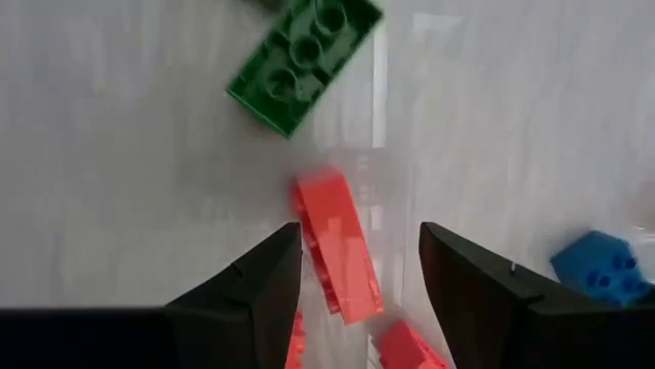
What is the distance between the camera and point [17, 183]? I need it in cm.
14.9 cm.

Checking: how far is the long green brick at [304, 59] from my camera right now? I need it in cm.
13.9 cm.

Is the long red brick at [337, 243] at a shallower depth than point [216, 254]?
Yes.

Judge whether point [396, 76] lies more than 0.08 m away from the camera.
Yes.

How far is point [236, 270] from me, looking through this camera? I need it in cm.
7.2 cm.

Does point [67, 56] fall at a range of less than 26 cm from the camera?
Yes.

